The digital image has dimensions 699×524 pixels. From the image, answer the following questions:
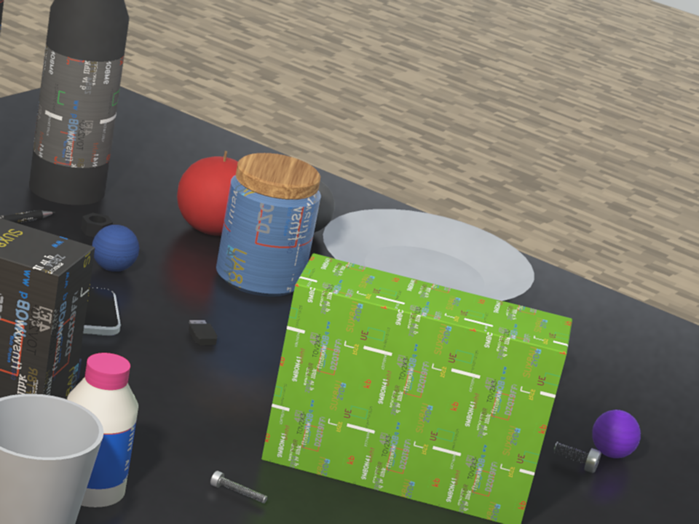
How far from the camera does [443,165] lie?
12.905ft

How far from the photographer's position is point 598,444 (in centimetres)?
141.3

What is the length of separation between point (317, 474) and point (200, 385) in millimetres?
149

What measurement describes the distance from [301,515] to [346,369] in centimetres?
11.3

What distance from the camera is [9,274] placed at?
1.254m

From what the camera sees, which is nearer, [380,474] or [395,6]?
[380,474]

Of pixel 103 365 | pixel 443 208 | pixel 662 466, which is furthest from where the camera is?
pixel 443 208

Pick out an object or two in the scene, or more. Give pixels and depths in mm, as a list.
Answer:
- jar (269, 224): 1547 mm
- bolt (242, 490): 1260 mm

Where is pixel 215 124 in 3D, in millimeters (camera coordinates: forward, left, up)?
(3901, 306, 314)

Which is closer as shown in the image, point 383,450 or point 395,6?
point 383,450

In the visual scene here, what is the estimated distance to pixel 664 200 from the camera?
13.121 feet

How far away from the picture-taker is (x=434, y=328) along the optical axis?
4.097ft

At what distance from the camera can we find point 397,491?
1.305 metres

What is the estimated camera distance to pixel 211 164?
5.440 feet

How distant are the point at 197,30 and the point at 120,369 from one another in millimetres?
3405

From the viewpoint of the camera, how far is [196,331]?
58.10 inches

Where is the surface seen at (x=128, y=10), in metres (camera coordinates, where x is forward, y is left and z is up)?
(4.568, 0.589, 0.671)

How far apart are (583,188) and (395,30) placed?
1101 millimetres
